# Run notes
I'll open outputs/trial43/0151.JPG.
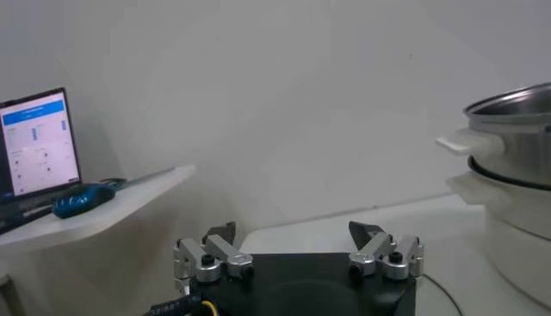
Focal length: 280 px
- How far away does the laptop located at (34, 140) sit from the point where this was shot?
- 69.5 cm.
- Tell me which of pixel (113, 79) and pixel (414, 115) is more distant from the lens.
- Pixel (113, 79).
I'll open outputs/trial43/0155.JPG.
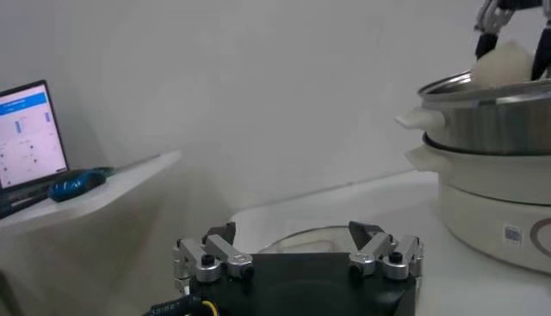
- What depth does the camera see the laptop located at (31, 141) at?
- 70.4 cm.
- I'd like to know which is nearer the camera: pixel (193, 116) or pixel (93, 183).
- Pixel (93, 183).
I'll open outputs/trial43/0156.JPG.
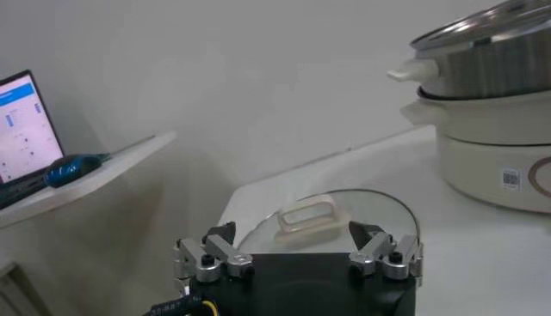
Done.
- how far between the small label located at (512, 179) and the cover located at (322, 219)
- 22.7 cm.
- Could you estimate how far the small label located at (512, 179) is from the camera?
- 30.9 cm.
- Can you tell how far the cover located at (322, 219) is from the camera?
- 41.0 cm.
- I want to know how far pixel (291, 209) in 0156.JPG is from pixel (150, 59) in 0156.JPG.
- 55.2 cm.
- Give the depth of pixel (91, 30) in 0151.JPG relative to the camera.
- 71.3 cm.
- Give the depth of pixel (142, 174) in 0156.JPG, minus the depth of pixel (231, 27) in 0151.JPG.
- 15.5 cm.
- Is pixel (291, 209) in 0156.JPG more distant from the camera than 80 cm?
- No.
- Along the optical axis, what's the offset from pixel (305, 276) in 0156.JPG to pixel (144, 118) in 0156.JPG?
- 60.5 cm.
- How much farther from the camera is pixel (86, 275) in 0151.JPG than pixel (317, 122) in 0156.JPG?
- 14.9 cm.
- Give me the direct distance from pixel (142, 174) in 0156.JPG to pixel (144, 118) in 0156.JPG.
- 16.2 cm.
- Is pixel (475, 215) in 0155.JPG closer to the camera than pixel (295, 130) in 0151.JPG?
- Yes.
